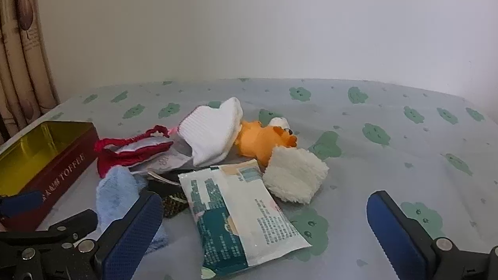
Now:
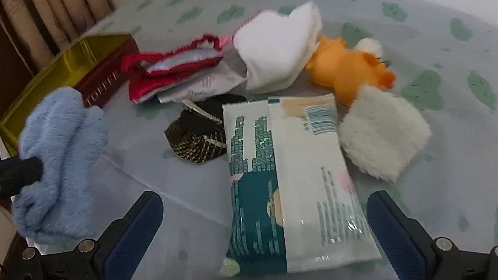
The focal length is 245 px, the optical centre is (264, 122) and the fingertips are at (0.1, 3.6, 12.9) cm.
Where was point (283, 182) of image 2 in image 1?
[232, 211]
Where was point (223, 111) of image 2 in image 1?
[179, 179]
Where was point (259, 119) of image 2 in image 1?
[207, 180]
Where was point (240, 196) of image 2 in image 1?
[205, 224]
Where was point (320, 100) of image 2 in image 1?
[247, 163]
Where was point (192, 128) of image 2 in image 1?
[159, 191]
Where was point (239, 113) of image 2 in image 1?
[192, 178]
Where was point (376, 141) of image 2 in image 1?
[289, 179]
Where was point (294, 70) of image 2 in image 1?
[226, 146]
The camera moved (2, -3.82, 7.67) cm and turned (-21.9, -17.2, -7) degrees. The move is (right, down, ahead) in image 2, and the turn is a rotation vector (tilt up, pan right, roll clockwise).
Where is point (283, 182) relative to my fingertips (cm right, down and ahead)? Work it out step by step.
Match in image 1: (232, 211)
Lens distortion: small
Corrected for the turn = (232, 211) rotated by (21.9, 17.2, 7) degrees = (302, 114)
Disparity in y = 114 - 182 = -68 px
Pixels from centre = 114 - 122 = -8 px
Depth = (focal length × move down - pixels from centre × move ahead) / disparity = (245 × (-3.82) - (-8) × 7.67) / (-68) = (-935.9 - (-61.36)) / (-68) = -874.54 / (-68) = 12.9 cm
Right of the camera = (x - centre x) × depth / focal length = (283 - 264) × 12.9 / 245 = 1.0 cm
Down from the camera = (y - centre y) × depth / focal length = (182 - 122) × 12.9 / 245 = 3.2 cm
From the fingertips = (right, down, depth) - fingertips = (1.0, 3.2, 12.9) - (0.1, 3.6, 12.9) = (0.9, -0.4, 0.0) cm
If I closed now, would that point be between the fingertips? yes
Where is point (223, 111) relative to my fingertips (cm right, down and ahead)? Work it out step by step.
Match in image 1: (179, 179)
Lens distortion: too large to triangulate
Depth by eye ≈ 18.5 cm
Right of the camera = (x - centre x) × depth / focal length = (223 - 264) × 18.5 / 245 = -3.1 cm
Down from the camera = (y - centre y) × depth / focal length = (111 - 122) × 18.5 / 245 = -0.8 cm
From the fingertips = (right, down, depth) - fingertips = (-3.1, -0.8, 18.5) - (0.1, 3.6, 12.9) = (-3.2, -4.4, 5.6) cm
If I closed now, would that point be between the fingertips? no
